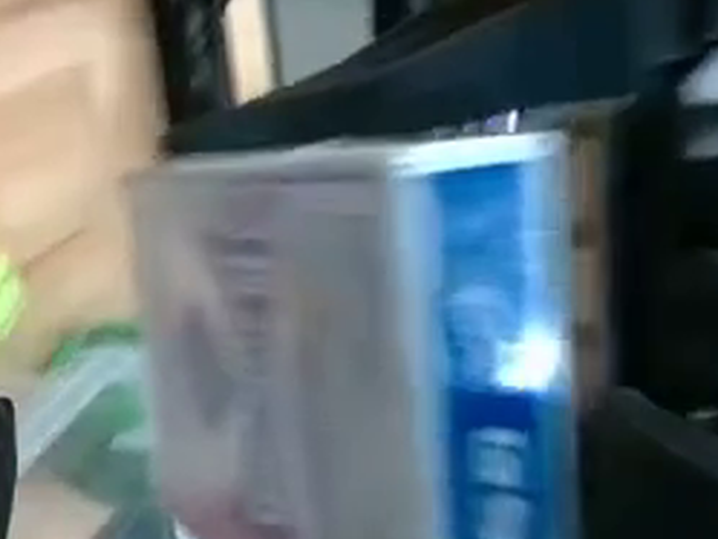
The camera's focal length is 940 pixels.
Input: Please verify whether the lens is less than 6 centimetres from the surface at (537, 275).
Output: No
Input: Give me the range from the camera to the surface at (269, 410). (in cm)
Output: 12.3 centimetres
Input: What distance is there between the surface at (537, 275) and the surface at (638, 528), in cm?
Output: 2.7 centimetres
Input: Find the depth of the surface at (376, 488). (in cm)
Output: 10.7 centimetres
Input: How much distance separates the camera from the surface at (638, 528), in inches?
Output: 3.8 inches
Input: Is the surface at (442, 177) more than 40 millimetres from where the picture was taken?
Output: Yes
